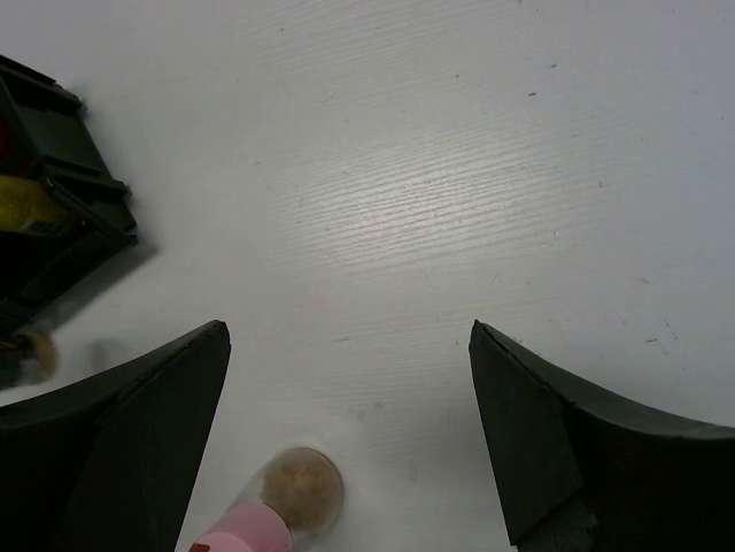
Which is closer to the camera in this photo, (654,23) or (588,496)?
(588,496)

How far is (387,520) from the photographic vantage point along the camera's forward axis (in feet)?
1.042

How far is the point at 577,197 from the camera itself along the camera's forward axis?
28.7 centimetres

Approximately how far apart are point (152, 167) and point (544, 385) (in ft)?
1.205

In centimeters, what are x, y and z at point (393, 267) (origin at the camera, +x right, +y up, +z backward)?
(1.8, 1.1, -31.7)

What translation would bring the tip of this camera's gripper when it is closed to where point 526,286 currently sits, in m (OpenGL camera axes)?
(0.110, 0.014, -0.145)

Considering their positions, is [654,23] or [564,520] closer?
[564,520]

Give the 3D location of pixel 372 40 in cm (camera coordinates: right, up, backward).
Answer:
(0.3, 17.4, -32.1)

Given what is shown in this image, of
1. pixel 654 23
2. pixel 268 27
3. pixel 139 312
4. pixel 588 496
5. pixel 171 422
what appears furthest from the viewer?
pixel 139 312

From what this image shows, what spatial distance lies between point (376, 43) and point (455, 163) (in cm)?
10.6

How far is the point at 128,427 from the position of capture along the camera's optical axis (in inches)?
3.46

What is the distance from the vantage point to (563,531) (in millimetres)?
81

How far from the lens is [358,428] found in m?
0.323

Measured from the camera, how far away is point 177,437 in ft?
0.362

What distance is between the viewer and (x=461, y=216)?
0.305 meters

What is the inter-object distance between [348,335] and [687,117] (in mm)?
256

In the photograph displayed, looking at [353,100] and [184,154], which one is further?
[184,154]

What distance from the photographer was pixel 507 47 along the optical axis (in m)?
0.297

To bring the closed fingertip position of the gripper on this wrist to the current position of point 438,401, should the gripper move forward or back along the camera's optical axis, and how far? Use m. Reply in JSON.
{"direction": "forward", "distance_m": 0.160}

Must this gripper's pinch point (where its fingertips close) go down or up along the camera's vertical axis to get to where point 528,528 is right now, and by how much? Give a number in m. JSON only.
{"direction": "down", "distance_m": 0.037}

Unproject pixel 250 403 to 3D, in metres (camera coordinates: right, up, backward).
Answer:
(-0.090, -0.092, -0.344)

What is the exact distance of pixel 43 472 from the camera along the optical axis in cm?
6.5

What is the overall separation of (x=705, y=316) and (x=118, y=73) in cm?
47.2

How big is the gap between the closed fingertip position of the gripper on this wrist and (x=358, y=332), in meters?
0.175

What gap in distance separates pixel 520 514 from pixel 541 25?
0.302 meters

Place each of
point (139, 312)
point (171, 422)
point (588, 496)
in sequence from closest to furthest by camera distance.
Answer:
point (588, 496)
point (171, 422)
point (139, 312)

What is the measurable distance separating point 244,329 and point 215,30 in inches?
9.34
